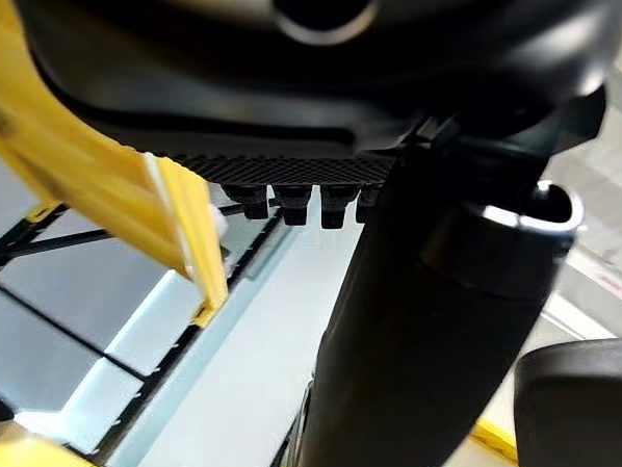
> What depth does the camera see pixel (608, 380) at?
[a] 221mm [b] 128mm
b
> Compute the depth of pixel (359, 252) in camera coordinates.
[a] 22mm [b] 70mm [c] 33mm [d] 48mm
b
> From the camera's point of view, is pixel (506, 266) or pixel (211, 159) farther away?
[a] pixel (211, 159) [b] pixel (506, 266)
a
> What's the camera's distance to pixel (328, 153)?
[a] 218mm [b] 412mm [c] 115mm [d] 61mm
d
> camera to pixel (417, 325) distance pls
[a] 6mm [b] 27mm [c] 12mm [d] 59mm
d
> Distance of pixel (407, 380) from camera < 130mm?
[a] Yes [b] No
a
